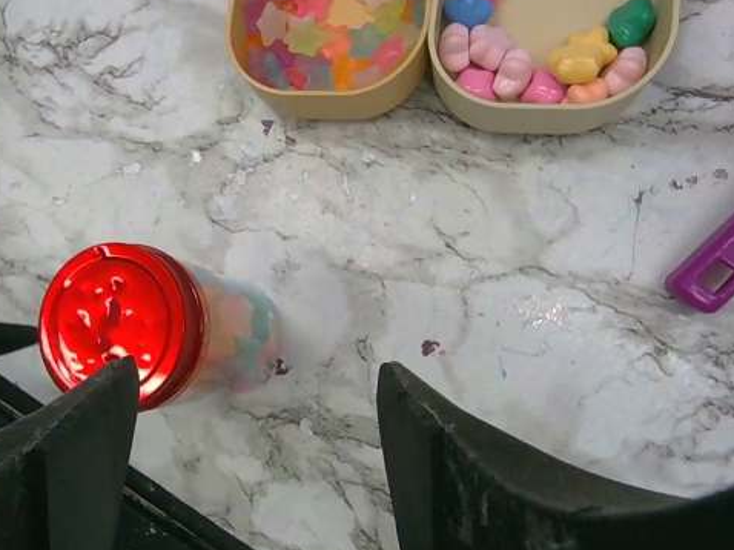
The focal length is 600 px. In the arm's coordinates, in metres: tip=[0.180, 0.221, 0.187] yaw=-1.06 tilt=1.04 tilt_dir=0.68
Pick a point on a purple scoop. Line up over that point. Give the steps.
Purple scoop: pixel (714, 272)
Going straight down, the gripper lands at: (363, 381)
Error right in the image ≈ 0.157 m
Error up in the image ≈ 0.043 m
Image right, in the arm's axes = (cos(yaw), sin(yaw)) = (cos(-1.06), sin(-1.06)) = (0.489, -0.872)
Image up, in the arm's axes = (-sin(yaw), cos(yaw)) = (0.872, 0.489)
Move = error right × image right + error up × image up = 0.157 × (0.489, -0.872) + 0.043 × (0.872, 0.489) = (0.114, -0.116) m
Target = tip + move = (0.180, 0.221) + (0.114, -0.116) = (0.294, 0.105) m
Length of the move = √(0.114² + (-0.116)²) = 0.163 m
Lined up to begin with (within 0.02 m)? 0.163 ≥ 0.02, so no
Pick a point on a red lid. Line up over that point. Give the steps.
Red lid: pixel (122, 301)
Going straight down, the gripper lands at: (363, 381)
Error right in the image ≈ -0.068 m
Error up in the image ≈ 0.029 m
Image right, in the arm's axes = (cos(yaw), sin(yaw)) = (cos(-1.06), sin(-1.06)) = (0.489, -0.872)
Image up, in the arm's axes = (-sin(yaw), cos(yaw)) = (0.872, 0.489)
Move = error right × image right + error up × image up = -0.068 × (0.489, -0.872) + 0.029 × (0.872, 0.489) = (-0.008, 0.073) m
Target = tip + move = (0.180, 0.221) + (-0.008, 0.073) = (0.172, 0.294) m
Length of the move = √((-0.008)² + 0.073²) = 0.073 m
Lined up to begin with (within 0.02 m)? 0.073 ≥ 0.02, so no
